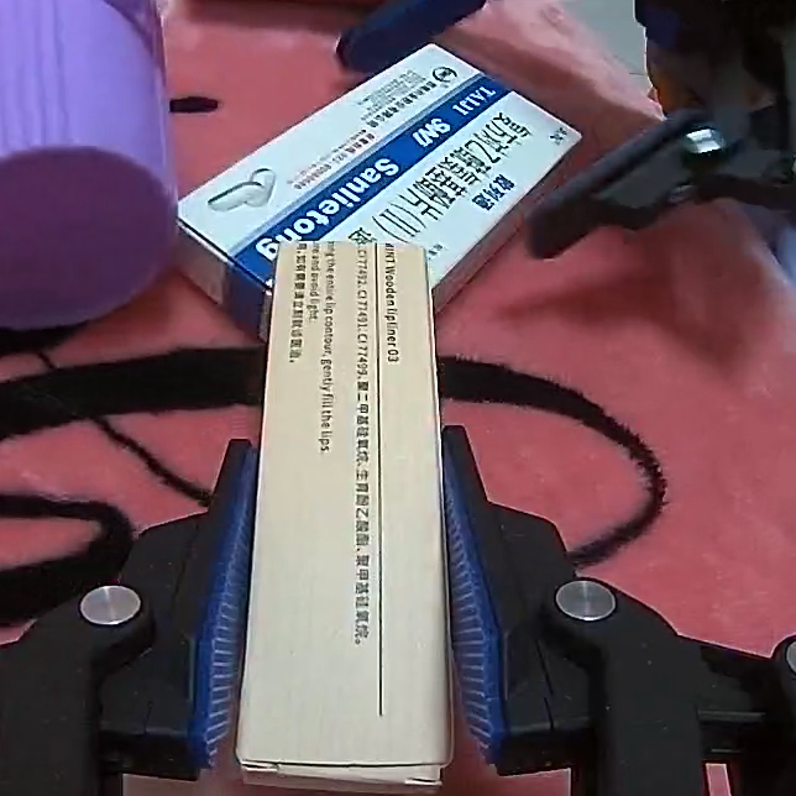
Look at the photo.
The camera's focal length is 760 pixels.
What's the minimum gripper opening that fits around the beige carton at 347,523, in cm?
about 2.6 cm
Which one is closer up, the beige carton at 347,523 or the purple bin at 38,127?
the beige carton
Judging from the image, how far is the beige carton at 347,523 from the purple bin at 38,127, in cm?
about 8.6 cm
